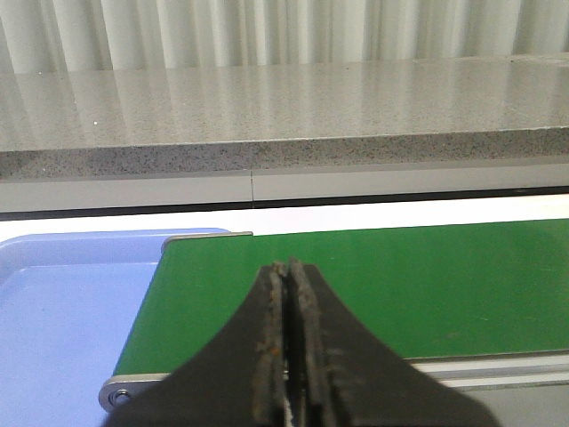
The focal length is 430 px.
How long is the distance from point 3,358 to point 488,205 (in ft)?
1.78

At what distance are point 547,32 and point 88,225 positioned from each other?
1119 mm

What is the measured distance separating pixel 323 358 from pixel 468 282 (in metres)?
0.28

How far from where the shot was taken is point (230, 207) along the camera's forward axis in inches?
23.19

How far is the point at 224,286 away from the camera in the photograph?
0.32 meters

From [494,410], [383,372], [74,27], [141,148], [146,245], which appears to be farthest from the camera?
[74,27]

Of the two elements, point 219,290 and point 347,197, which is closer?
point 219,290

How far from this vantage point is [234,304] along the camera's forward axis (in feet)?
1.00

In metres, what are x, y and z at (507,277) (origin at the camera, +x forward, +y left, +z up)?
(0.316, -0.160, -0.061)

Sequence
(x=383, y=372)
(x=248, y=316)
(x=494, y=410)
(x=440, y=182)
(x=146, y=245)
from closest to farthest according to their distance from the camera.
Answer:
1. (x=383, y=372)
2. (x=248, y=316)
3. (x=494, y=410)
4. (x=146, y=245)
5. (x=440, y=182)

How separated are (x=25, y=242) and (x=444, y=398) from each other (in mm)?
500

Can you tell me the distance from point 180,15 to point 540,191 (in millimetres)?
835

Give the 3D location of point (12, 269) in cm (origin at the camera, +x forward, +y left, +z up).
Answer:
(45.6, 28.3, -7.9)

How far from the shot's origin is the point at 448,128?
0.56 meters

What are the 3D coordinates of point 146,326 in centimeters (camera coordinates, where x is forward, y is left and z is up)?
(28.7, 9.1, -8.7)

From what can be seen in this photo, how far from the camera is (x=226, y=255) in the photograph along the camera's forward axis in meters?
0.36

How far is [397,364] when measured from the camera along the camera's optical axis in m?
0.07

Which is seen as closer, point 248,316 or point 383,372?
point 383,372

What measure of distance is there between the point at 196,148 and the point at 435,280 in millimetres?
336

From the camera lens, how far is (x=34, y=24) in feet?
3.31

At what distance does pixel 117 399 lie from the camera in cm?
24.6

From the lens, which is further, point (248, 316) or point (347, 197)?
point (347, 197)

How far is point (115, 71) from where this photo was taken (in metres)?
1.05
